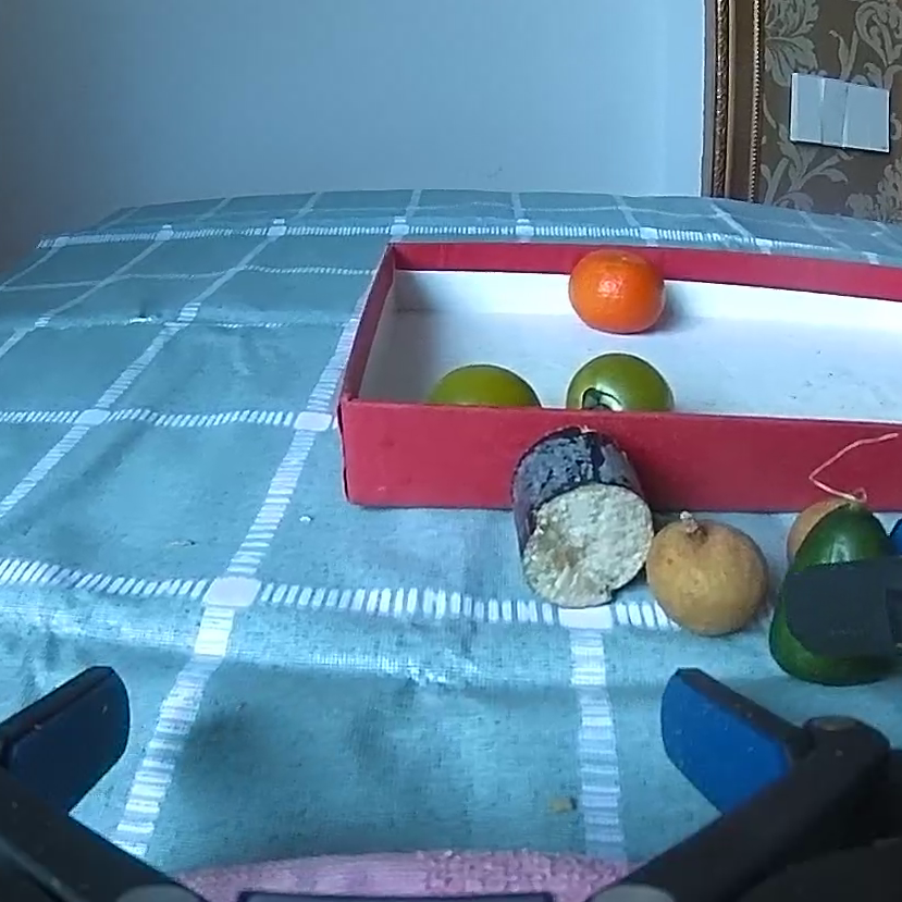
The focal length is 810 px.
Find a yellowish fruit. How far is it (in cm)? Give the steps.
Pixel: (706, 576)
Edge pixels: (691, 630), (722, 523)
Size in pixels = sqrt((722 - 691)**2 + (630 - 523)**2) = 111 px
True size ~ 2.6 cm
Depth = focal length * true size / size in pixels = 810 * 2.6 / 111 = 19.0 cm
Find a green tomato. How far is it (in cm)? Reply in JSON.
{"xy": [616, 379], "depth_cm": 24.3}
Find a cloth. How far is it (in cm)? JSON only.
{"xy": [90, 462], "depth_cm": 27.2}
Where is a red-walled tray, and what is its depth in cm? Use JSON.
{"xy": [803, 355], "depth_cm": 34.1}
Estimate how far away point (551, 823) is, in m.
0.140
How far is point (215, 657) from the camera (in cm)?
18.5
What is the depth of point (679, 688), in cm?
13.0
